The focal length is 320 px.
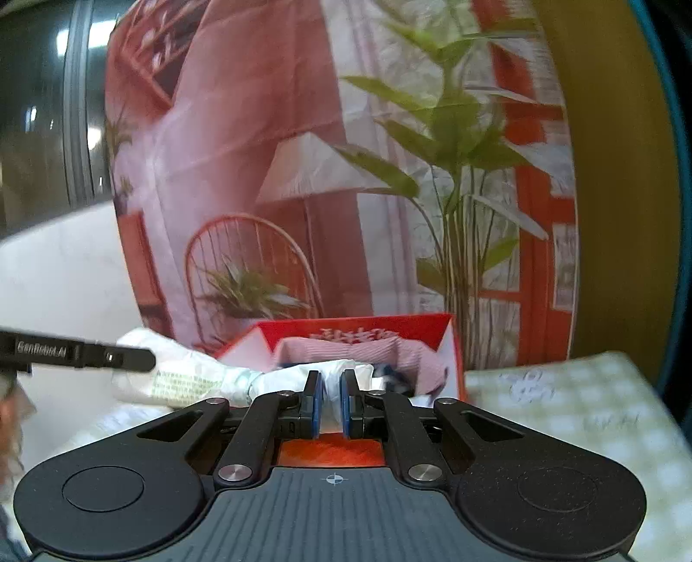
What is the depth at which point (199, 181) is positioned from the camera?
0.711 m

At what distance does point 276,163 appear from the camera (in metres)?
0.614

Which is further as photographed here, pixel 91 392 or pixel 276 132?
pixel 91 392

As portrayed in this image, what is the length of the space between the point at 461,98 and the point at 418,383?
1.508 feet

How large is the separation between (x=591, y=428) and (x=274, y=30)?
0.904 m

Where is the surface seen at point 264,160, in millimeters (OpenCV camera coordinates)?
(-147, -301, 622)

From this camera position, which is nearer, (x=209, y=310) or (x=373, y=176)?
(x=373, y=176)

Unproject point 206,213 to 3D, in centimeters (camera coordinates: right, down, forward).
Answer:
(-31.9, -22.3, 73.5)

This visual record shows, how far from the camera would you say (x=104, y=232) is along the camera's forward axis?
0.988 meters

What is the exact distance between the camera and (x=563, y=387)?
0.401m

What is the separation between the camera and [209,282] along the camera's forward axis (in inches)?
31.95

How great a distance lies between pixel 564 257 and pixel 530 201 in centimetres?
11.3

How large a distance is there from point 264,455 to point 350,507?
0.023m

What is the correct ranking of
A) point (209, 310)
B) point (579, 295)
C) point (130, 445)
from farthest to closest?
point (209, 310), point (579, 295), point (130, 445)

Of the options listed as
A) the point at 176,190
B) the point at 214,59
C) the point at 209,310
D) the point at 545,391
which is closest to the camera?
the point at 545,391

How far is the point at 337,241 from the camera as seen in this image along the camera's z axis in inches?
24.58

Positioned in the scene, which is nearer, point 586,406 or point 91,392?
point 586,406

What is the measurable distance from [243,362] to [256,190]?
0.383m

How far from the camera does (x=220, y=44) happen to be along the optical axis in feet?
1.809

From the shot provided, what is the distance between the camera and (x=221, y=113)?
24.44 inches

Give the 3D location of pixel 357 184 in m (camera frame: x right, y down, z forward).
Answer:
(0.042, -0.219, 0.566)

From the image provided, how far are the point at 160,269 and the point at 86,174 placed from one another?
71.6 cm

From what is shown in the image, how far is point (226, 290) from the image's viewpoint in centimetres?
79.4
